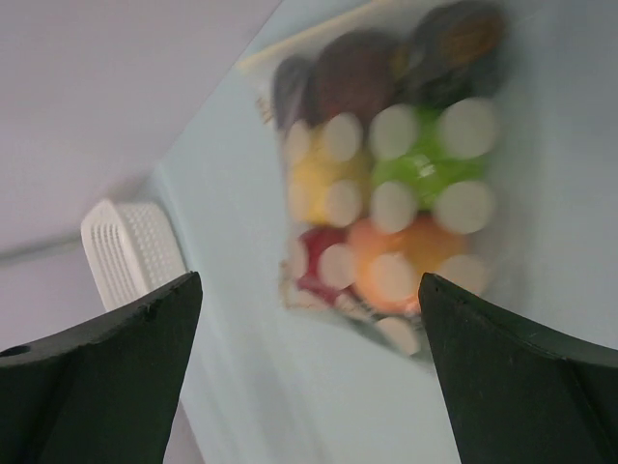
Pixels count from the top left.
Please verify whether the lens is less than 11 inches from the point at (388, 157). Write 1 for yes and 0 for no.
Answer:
1
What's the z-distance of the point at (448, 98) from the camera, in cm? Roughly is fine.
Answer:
20 centimeters.
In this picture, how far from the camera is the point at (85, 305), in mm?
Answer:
890 millimeters.
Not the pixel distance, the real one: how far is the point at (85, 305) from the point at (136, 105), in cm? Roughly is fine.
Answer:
67 centimeters.
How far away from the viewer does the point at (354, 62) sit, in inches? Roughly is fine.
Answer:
9 inches.
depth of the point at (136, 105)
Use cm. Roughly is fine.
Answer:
41 centimeters.
